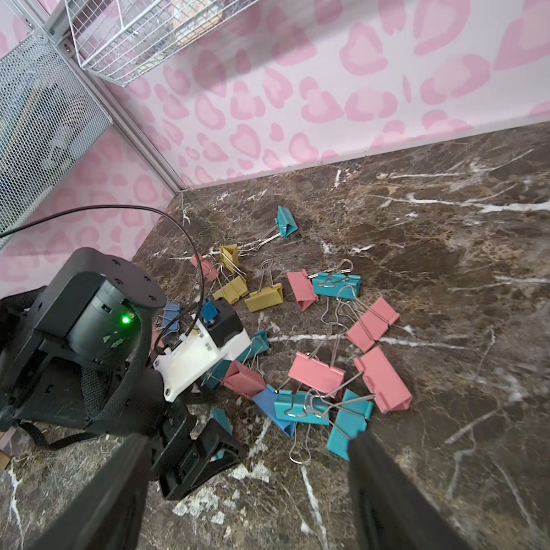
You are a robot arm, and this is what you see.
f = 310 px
(1) Where is the pink clip at <303, 289> left-right relative to the gripper fingers, and how far? In meters, please.
Solution: right by 0.073m
(2) How far is the yellow clip at <266, 296> displaced sideways from the gripper fingers? In meters, please.
Solution: right by 0.028m
(3) How far forward along the approach axis does the pink clip at <303, 289> sit relative to the gripper's fingertips? In meters, please.
Solution: 0.278m
